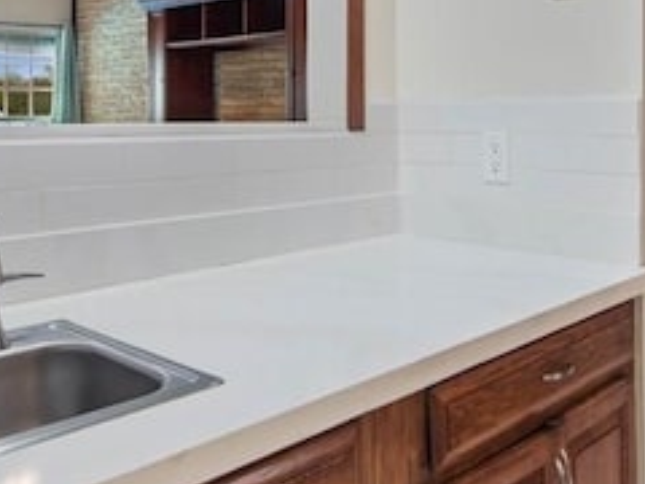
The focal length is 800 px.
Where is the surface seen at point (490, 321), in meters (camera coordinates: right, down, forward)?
(0.25, 0.11, 1.24)

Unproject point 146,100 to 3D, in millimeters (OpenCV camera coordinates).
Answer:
(-1454, -1172, 6417)

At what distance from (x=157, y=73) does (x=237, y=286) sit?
16.6ft

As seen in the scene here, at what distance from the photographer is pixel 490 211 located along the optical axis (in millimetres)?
1820

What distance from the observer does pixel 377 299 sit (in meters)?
1.37

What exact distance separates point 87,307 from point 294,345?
41cm

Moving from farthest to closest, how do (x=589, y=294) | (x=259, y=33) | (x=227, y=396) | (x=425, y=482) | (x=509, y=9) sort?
(x=259, y=33) > (x=509, y=9) > (x=589, y=294) > (x=425, y=482) > (x=227, y=396)

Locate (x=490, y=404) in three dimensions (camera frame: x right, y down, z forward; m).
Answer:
(0.24, 0.23, 1.22)

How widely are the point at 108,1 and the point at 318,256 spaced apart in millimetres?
5773

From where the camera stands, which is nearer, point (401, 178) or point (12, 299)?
point (12, 299)

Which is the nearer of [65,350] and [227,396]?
[227,396]

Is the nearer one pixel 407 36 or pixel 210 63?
pixel 407 36

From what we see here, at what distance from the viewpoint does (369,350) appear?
110 cm

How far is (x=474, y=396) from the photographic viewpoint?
3.91ft

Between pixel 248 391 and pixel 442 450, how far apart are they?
1.10 feet

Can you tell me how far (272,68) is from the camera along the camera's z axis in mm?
5738

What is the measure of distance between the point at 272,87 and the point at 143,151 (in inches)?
173

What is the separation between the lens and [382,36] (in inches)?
75.2

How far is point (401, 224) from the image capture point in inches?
78.6

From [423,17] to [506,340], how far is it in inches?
37.0

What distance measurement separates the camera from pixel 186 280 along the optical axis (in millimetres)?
1526

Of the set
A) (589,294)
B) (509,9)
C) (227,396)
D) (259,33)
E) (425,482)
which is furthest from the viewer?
(259,33)

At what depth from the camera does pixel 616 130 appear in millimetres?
1569
